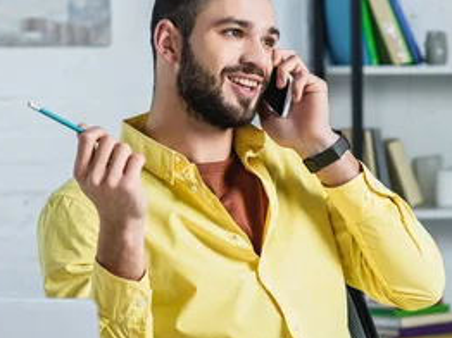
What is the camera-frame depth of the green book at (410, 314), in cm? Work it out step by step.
Edge pixels: (371, 313), (450, 308)
True size across the line of sight ≈ 22.0 cm
Size in the image = √((450 − 371)² + (313 − 308)²) = 79 px
Focal length ≈ 1470 px
Distance = focal length × true size / size in the image = 1470 × 22.0 / 79 = 409.4 cm
